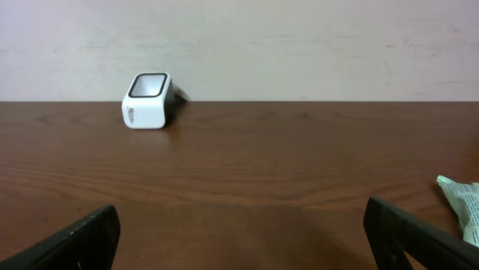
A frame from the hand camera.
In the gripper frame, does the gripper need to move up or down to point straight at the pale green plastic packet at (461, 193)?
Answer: down
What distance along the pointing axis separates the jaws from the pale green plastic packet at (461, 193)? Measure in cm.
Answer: 16.2 cm
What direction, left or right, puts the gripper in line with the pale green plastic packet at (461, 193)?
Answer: right
